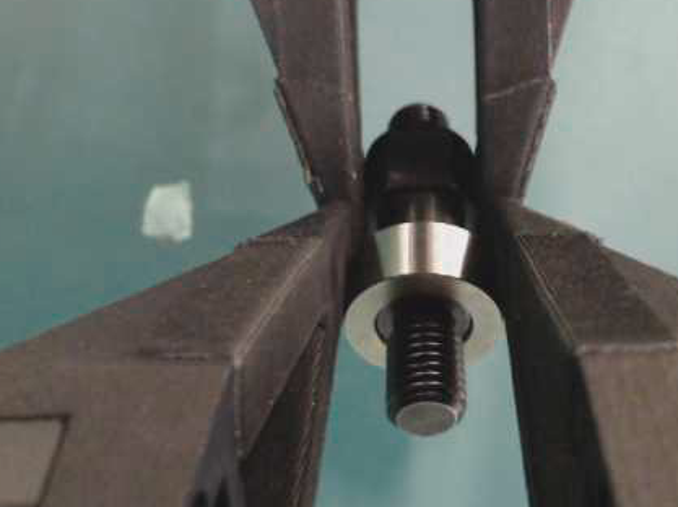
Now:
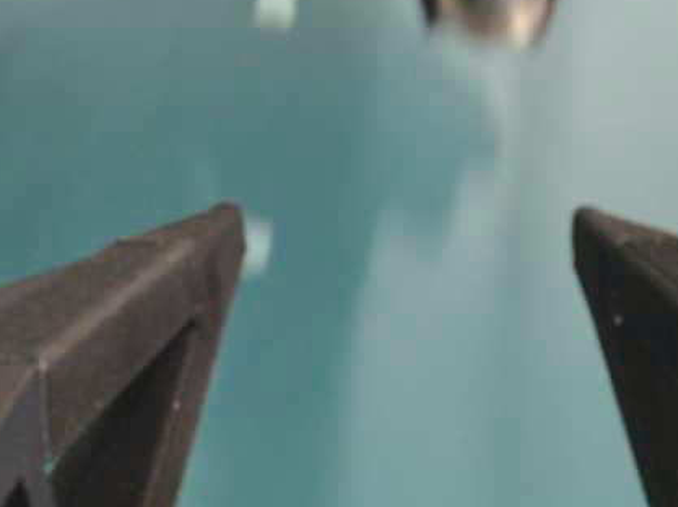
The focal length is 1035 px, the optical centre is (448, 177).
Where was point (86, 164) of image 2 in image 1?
out of view
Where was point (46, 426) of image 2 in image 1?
on the gripper
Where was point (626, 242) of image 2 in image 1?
on the gripper
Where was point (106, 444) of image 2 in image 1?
on the gripper
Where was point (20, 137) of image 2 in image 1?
out of view
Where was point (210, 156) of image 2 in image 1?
hidden
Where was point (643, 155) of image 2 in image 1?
hidden
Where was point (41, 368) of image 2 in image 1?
on the gripper
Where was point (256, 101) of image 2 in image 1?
hidden
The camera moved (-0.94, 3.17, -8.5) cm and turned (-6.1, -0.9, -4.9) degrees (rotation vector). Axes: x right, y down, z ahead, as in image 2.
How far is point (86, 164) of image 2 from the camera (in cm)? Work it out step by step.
Match in image 1: out of view, so can't triangulate
Estimated depth ~ 30.6 cm
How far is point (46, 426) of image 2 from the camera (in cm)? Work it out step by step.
Match in image 1: it moves with the camera, so can't triangulate
Estimated depth ~ 8.5 cm
